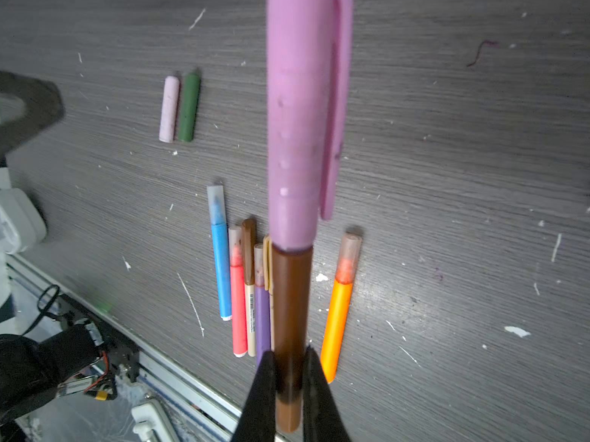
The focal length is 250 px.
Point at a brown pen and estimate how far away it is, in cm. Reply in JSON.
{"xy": [248, 225], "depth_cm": 23.4}
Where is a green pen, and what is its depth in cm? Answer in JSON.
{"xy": [190, 88], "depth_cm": 23.2}
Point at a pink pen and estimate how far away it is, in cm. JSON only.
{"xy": [309, 15], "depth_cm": 4.3}
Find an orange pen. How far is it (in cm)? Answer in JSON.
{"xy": [352, 241], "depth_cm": 19.2}
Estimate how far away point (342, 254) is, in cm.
19.8
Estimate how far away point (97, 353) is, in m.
0.392
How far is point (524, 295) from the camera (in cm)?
16.4
